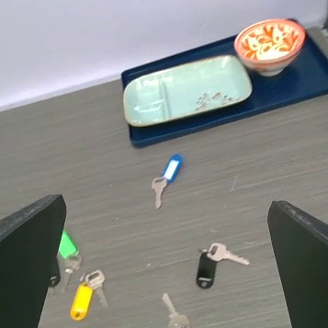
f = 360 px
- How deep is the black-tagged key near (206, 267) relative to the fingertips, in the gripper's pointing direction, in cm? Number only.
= 10.7
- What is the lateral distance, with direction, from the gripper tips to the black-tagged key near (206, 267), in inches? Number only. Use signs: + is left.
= -1.8
